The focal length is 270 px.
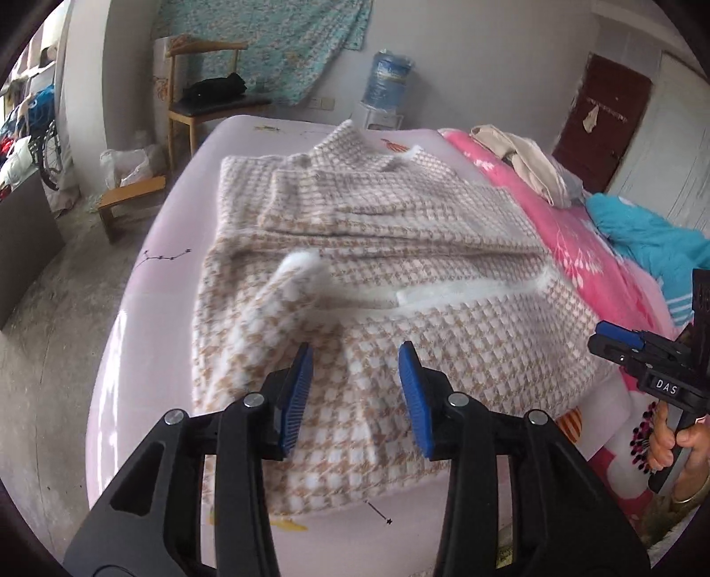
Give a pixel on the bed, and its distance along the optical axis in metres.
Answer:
(147, 320), 0.172 metres

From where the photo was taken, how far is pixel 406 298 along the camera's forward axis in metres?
0.218

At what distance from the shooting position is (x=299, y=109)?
1.501 meters

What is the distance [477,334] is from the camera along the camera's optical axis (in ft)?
0.648

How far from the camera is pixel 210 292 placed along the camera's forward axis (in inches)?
7.56

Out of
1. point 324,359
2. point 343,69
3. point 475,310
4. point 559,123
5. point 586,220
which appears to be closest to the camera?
point 324,359

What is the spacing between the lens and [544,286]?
29.1 cm

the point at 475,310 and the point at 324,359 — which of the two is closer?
the point at 324,359

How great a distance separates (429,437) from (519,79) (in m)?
2.724

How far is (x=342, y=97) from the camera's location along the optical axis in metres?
1.532

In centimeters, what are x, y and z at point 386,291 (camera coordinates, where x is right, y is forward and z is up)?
(2.4, 21.9, -0.7)

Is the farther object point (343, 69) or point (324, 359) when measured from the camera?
point (343, 69)

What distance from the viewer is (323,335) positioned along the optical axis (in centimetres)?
18.2

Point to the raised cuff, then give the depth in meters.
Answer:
(297, 271), 0.169 meters

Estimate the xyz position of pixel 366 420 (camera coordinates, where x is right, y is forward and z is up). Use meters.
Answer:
(0.006, 0.144, -0.079)

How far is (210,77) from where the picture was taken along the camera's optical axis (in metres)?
1.113

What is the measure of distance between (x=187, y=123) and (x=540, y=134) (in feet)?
9.806

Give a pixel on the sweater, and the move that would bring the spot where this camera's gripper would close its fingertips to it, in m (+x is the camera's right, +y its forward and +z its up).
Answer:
(368, 266), offset (0.011, 0.105, 0.049)

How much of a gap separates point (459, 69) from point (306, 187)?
81.78 inches

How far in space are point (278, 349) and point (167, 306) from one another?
116mm
